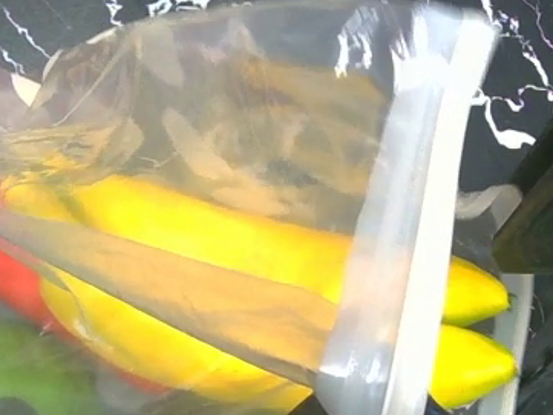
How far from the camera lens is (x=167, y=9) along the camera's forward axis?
0.335m

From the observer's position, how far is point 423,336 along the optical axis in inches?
3.44

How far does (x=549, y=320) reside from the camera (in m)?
0.399

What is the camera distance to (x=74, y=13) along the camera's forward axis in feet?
1.060

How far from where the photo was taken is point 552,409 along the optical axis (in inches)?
15.58

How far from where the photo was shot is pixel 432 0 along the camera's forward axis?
1.256ft

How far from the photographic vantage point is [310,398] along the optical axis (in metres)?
0.104

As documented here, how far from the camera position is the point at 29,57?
315 millimetres
